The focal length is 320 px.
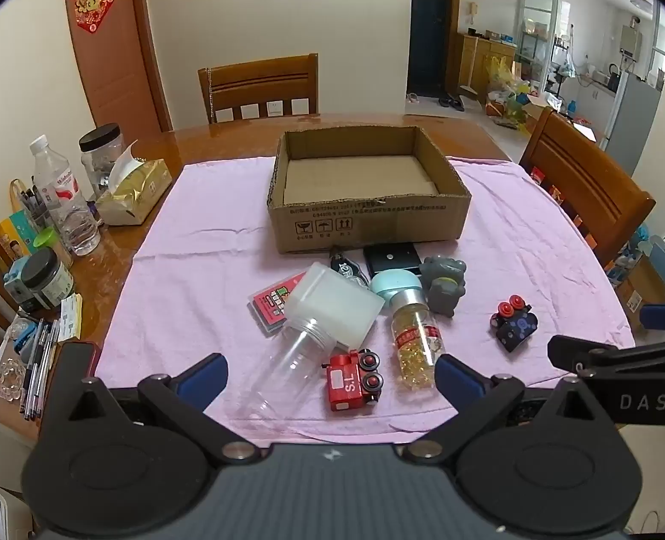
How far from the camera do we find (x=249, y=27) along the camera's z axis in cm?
160.1

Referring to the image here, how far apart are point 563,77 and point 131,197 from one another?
15.816 feet

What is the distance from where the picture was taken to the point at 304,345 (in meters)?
0.297

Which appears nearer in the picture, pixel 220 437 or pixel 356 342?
pixel 220 437

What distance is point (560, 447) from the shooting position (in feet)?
0.155

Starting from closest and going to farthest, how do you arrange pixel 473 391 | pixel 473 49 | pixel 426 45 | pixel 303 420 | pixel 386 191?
1. pixel 473 391
2. pixel 303 420
3. pixel 386 191
4. pixel 473 49
5. pixel 426 45

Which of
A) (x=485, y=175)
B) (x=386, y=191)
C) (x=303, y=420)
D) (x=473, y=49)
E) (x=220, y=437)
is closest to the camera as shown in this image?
(x=220, y=437)

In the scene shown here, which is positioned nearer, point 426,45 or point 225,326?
point 225,326

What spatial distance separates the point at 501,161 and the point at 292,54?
1.837 metres

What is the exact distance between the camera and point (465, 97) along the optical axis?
3.193 metres

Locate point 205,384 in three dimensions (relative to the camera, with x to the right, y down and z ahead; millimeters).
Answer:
(-50, 45, 112)

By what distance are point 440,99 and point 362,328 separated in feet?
12.315

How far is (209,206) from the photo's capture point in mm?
488

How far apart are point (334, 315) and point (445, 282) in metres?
0.128

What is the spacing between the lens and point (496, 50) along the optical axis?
8.923ft

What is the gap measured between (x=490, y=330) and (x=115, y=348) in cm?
44.5

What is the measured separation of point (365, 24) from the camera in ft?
5.360

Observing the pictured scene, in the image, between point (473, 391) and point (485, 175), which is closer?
point (473, 391)

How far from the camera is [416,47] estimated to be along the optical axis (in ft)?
10.285

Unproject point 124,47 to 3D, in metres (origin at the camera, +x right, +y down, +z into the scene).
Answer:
(-1.311, -1.435, 1.303)

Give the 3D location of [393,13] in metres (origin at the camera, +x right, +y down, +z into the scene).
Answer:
(0.401, -1.708, 1.567)

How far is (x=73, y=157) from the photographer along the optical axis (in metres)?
1.040

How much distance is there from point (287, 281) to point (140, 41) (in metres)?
2.299
